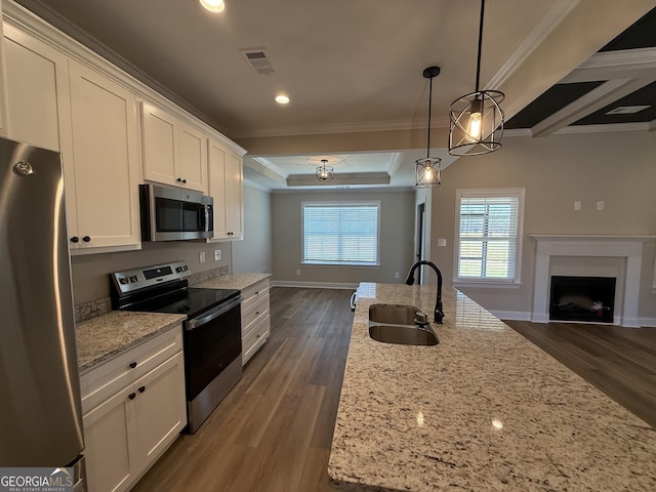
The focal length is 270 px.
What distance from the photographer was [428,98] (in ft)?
8.66

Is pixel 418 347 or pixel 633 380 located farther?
pixel 633 380

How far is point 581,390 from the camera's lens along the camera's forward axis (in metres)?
0.99

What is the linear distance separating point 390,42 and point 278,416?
2.91 m

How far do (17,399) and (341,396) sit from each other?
1.09 metres

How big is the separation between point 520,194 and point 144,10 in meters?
4.83

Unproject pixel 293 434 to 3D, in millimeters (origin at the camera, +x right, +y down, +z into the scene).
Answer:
(-256, 1401, 2012)

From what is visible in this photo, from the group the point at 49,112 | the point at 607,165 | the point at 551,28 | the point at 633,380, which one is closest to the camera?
the point at 49,112

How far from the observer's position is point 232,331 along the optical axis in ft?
8.12

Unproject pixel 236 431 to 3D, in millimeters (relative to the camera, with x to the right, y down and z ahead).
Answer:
(-691, 1393, 2033)

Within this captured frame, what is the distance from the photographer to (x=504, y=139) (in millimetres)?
4125

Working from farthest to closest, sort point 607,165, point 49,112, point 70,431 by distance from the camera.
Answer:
point 607,165
point 49,112
point 70,431

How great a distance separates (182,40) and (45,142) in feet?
3.63

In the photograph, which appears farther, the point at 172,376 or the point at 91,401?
the point at 172,376

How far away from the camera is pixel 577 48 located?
1.58m

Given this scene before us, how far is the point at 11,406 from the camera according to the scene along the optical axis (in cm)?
89

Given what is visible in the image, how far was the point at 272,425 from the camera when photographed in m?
2.09

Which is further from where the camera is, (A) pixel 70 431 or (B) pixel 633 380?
(B) pixel 633 380

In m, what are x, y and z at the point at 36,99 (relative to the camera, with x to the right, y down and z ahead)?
(-1.34, -0.67, 1.24)

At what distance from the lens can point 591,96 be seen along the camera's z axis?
278 cm

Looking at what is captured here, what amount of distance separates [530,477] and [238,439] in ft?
6.34

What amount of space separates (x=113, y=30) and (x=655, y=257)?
6653 mm

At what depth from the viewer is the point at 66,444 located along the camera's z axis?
1063mm
